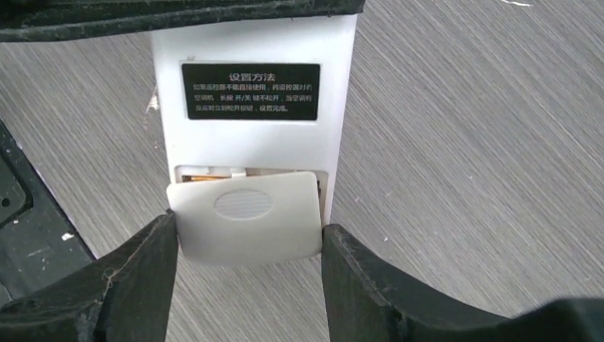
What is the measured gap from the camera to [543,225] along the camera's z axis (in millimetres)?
330

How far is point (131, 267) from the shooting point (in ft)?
0.310

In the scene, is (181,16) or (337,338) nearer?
(181,16)

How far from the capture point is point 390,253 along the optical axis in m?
0.315

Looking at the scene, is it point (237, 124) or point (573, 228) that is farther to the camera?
point (573, 228)

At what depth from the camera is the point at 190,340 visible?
0.950ft

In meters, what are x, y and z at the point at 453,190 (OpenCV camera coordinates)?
(0.109, 0.014, 0.328)

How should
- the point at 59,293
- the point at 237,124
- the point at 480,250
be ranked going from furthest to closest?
the point at 480,250
the point at 237,124
the point at 59,293

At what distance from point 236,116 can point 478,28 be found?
0.295 metres

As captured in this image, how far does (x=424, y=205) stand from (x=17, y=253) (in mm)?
294

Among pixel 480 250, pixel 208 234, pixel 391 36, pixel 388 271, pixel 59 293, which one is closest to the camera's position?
pixel 59 293

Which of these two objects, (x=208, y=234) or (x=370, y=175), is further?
(x=370, y=175)

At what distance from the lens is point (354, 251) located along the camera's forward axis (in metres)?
0.115

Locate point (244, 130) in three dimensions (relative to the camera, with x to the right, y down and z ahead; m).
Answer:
(-0.017, -0.012, 0.124)

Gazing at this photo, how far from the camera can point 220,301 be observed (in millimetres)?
297

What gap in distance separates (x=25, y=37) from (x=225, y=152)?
0.061m

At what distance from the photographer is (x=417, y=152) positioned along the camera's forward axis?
33.1 centimetres

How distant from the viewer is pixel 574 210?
1.098ft

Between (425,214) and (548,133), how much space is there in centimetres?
11.3

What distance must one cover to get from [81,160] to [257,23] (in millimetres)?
251

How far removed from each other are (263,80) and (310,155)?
0.028 m

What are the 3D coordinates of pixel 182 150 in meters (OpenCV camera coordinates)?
(-0.036, -0.006, 0.127)

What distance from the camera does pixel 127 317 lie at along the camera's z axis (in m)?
0.087
